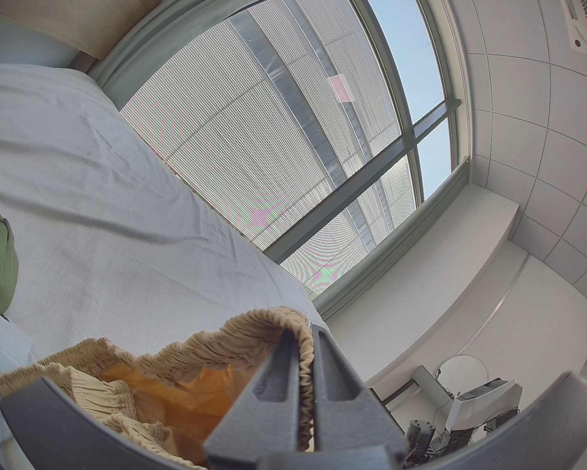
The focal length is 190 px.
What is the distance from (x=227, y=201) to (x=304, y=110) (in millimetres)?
763

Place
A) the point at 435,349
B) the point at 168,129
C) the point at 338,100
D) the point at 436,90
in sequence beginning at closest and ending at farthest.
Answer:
the point at 168,129 < the point at 338,100 < the point at 436,90 < the point at 435,349

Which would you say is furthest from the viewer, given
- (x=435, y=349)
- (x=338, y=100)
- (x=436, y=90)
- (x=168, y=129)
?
(x=435, y=349)

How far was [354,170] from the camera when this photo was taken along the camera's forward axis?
1483 mm

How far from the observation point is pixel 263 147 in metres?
1.101

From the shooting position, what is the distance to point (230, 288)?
59.7 centimetres

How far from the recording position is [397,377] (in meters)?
1.824

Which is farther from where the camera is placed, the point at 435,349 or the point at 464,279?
the point at 435,349

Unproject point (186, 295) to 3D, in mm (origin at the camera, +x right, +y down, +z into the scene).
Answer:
(-247, 140, 398)

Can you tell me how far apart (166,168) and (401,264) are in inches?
90.02

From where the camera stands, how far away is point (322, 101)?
1.087 meters

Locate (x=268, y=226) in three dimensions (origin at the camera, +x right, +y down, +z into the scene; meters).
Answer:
(-0.188, -0.065, 1.415)

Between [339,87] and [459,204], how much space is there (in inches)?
83.15

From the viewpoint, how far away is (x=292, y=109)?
1046 millimetres

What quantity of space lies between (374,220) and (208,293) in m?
1.645

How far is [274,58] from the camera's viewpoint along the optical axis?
84.1 centimetres

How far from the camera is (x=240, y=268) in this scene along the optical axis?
78.8 cm

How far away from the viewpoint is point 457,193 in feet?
6.491

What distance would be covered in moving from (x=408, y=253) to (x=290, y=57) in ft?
7.140

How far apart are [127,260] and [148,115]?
890mm

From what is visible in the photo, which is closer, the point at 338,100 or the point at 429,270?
the point at 338,100

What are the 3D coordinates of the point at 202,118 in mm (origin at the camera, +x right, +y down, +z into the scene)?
(-497, -625, 871)

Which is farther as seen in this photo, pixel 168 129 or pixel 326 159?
pixel 326 159
